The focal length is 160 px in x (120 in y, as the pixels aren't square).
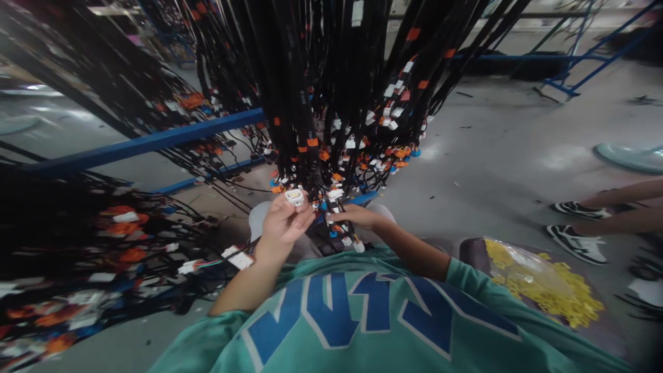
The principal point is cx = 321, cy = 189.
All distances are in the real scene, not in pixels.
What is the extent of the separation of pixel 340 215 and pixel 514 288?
55.9cm

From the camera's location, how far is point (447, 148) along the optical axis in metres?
1.42

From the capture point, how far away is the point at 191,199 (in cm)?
106.9

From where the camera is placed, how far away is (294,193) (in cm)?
19.9

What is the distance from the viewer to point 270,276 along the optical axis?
241mm

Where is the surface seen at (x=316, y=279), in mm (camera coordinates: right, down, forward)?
(-6, 142, 194)

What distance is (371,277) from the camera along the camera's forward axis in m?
0.20

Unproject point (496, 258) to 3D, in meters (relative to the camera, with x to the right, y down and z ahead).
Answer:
(0.508, 0.268, 0.477)

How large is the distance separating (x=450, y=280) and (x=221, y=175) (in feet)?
3.89

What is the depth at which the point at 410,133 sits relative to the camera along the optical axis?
0.51 m

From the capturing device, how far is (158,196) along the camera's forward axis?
0.59 m

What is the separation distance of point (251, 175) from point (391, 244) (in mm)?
1114

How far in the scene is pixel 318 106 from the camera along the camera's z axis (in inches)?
14.80

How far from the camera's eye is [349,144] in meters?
0.43

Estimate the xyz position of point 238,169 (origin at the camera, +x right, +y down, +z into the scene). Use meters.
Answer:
(-0.510, -0.153, 1.010)
